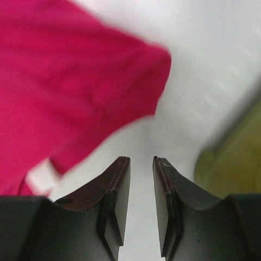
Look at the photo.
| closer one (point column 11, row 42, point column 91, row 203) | point column 91, row 203 |
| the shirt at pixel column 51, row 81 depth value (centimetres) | 15.4 |
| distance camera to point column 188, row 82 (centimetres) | 18.1 |
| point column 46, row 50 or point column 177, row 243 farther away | point column 46, row 50 |
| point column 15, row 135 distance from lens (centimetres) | 16.5 |
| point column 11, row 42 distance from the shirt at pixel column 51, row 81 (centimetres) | 3.3 |
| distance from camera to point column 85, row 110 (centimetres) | 16.6 |
